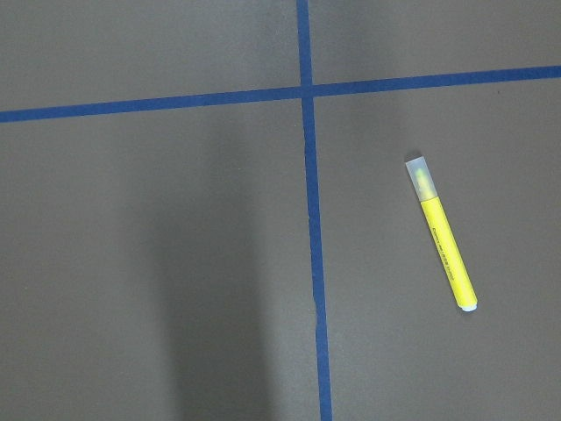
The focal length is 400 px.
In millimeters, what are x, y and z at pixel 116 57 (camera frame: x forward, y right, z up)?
(360, -147, 135)

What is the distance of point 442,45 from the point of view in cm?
34.2

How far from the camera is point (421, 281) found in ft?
1.141

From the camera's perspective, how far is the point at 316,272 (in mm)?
353

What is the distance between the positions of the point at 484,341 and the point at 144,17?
1.344 feet

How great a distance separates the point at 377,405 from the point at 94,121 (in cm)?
35.5

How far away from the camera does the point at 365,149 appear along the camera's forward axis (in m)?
0.348

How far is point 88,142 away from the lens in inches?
14.32

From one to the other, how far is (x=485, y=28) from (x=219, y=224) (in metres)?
0.281

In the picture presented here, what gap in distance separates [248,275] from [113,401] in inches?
6.69

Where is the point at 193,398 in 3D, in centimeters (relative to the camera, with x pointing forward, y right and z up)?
(36.2, -7.8, -17.0)

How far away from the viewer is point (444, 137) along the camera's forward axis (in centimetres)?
34.4

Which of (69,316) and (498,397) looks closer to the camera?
(498,397)

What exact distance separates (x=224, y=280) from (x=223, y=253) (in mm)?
24

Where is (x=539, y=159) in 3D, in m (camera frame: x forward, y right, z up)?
(0.339, 0.218, 0.042)

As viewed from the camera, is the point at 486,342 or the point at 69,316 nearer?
the point at 486,342

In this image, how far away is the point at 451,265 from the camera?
1.099 ft

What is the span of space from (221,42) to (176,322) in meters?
0.251

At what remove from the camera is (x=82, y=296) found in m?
0.367

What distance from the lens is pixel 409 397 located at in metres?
0.350
